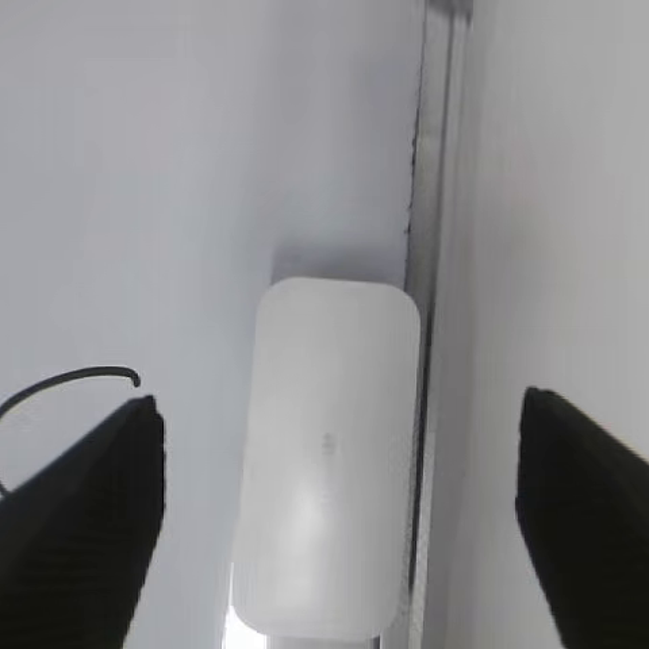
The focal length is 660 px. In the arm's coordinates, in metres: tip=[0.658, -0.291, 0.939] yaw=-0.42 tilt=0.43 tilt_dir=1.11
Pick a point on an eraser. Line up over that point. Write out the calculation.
Eraser: pixel (340, 400)
Going straight down, the gripper lands at: (326, 365)
Offset right in the picture ≈ 0.005 m
Offset up in the picture ≈ -0.014 m
Picture right, in the arm's axes = (cos(yaw), sin(yaw)) = (cos(-0.42), sin(-0.42)) = (0.913, -0.408)
Picture up, in the arm's axes = (-sin(yaw), cos(yaw)) = (0.408, 0.913)
Move = offset right × picture right + offset up × picture up = 0.005 × (0.913, -0.408) + (-0.014) × (0.408, 0.913) = (-0.001, -0.015) m
Target = tip + move = (0.658, -0.291) + (-0.001, -0.015) = (0.657, -0.306) m
Distance to move = √((-0.001)² + (-0.015)²) = 0.015 m
Already lined up (within 0.02 m)? 0.015 < 0.02, so yes
